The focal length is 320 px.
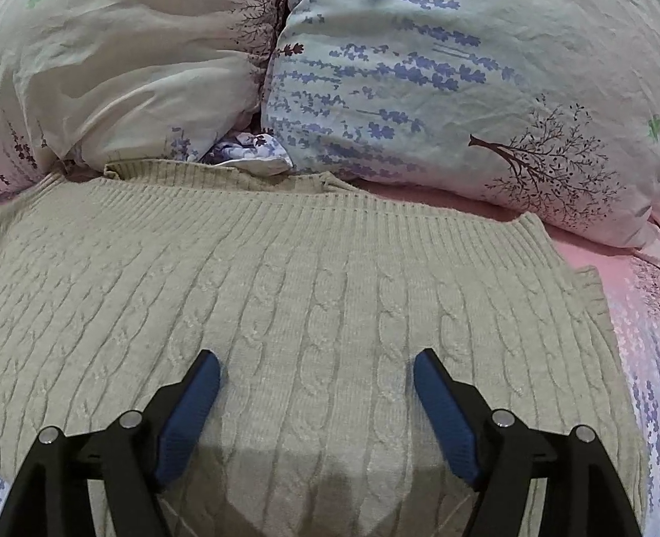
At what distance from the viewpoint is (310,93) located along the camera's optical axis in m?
0.186

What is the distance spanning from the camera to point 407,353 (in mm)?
128

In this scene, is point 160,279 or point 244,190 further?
point 244,190

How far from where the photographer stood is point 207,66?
0.183 m

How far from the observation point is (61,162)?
215 millimetres

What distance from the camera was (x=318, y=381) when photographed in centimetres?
11.5

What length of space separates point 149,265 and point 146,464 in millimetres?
116

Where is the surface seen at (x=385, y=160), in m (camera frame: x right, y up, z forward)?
(0.036, 0.070, 0.196)

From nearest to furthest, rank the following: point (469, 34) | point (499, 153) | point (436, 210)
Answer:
1. point (469, 34)
2. point (499, 153)
3. point (436, 210)

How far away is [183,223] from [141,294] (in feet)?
0.197

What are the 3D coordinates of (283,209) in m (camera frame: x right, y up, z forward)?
(-0.029, 0.037, 0.198)

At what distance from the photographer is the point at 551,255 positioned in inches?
7.22

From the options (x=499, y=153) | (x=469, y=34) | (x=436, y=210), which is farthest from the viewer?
(x=436, y=210)

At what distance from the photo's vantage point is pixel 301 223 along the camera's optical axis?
0.189m

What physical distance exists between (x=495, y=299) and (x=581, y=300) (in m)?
0.077

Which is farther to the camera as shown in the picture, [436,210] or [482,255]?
[436,210]

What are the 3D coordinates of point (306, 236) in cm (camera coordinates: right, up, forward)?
(-1.3, 1.8, 18.0)

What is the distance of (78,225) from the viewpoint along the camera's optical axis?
0.170 meters

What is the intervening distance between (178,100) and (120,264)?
0.406 ft

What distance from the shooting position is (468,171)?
7.43 inches

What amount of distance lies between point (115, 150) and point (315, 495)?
257mm

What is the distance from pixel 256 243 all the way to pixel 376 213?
77 mm

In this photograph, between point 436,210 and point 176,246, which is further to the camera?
point 436,210
